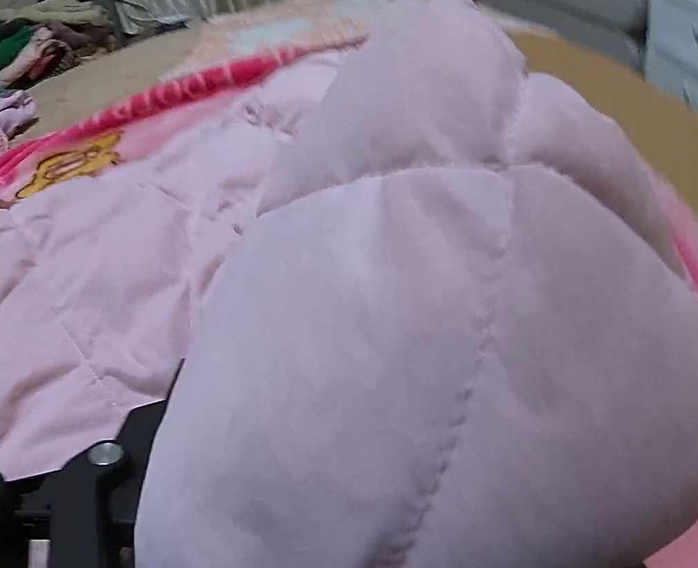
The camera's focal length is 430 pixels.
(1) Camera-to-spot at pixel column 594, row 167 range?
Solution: 2.2 inches
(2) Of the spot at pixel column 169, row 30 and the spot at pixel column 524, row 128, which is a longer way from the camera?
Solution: the spot at pixel column 169, row 30
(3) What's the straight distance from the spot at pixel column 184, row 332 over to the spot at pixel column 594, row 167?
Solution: 5.0 inches
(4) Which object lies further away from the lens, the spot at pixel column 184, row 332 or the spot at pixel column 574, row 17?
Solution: the spot at pixel column 574, row 17
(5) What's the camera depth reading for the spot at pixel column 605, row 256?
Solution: 2.0 inches
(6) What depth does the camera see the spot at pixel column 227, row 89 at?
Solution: 22.5 inches
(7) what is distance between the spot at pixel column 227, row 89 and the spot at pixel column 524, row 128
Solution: 24.2 inches
